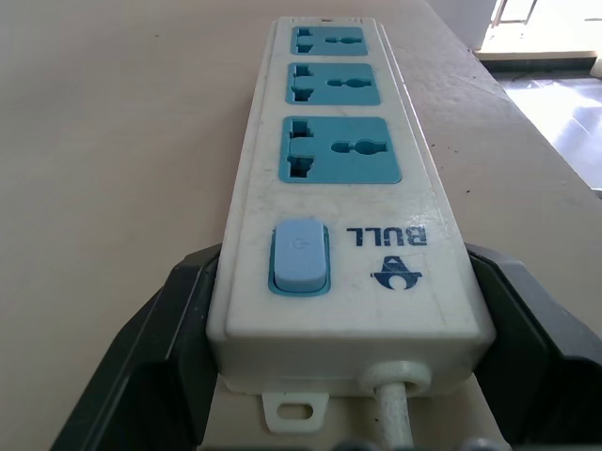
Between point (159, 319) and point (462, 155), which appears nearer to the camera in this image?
point (159, 319)

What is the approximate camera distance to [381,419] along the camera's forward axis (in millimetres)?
77

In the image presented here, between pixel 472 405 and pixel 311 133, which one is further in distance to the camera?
pixel 311 133

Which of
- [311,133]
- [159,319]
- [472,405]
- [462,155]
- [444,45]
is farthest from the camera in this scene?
[444,45]

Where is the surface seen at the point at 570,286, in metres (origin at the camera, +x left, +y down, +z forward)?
(-0.080, 0.017, 0.108)

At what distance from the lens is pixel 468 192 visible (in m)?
0.138

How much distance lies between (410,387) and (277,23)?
0.174m

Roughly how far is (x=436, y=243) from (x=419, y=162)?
31 mm

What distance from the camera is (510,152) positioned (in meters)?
0.157

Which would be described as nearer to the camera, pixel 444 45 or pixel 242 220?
pixel 242 220

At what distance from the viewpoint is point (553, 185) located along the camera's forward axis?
14.2 centimetres

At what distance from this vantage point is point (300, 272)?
0.239 feet

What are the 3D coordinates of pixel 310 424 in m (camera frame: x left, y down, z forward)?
(-0.002, 0.046, 0.085)

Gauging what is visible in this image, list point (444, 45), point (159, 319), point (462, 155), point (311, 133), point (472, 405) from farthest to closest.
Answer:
point (444, 45) → point (462, 155) → point (311, 133) → point (472, 405) → point (159, 319)

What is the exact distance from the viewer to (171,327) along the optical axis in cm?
6.4

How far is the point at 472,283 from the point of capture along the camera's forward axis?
7.6 cm

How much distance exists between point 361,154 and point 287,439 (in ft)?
0.246

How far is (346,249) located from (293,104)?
0.065m

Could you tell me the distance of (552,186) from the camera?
142 millimetres

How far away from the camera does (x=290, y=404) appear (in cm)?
8.9

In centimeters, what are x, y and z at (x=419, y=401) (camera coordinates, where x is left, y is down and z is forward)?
(-2.8, 4.1, 8.7)

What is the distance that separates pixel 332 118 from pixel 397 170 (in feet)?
0.100

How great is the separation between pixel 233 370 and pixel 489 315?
53 millimetres
